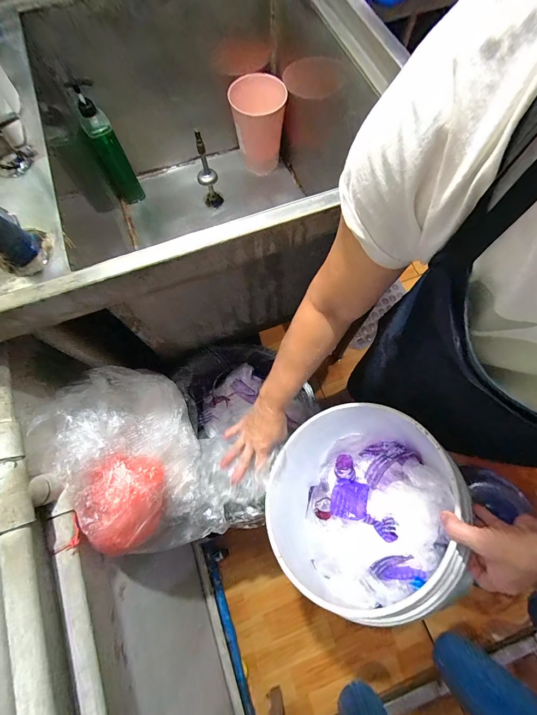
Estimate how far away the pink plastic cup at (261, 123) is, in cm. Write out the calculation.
Edge pixels: (246, 74), (270, 172)
Physical size ≈ 28.0 cm
Apparent size = √((270 − 246)² + (172 − 74)²) = 101 px
Focal length ≈ 310 px
Depth = focal length × physical size ÷ apparent size = 310 × 28.0 ÷ 101 = 85.9 cm
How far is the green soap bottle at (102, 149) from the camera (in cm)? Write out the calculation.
Edge pixels: (75, 79), (134, 203)
Physical size ≈ 35.3 cm
Apparent size = √((134 − 75)² + (203 − 79)²) = 137 px
Depth = focal length × physical size ÷ apparent size = 310 × 35.3 ÷ 137 = 79.9 cm
